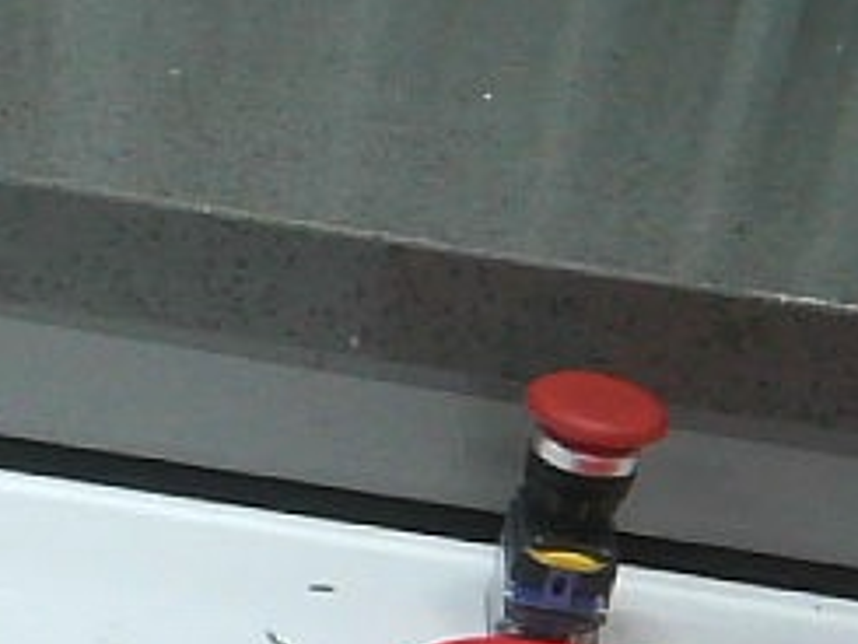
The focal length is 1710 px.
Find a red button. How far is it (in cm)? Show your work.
Pixel: (590, 411)
Endpoints: (530, 413), (667, 413)
Span in the image = 667 - 530 = 137 px
Physical span ≈ 3.7 cm
Distance = focal length · physical span / span in the image = 1710 · 3.7 / 137 = 46.2 cm
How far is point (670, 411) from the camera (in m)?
0.529
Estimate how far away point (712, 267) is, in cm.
52.6
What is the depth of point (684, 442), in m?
0.536
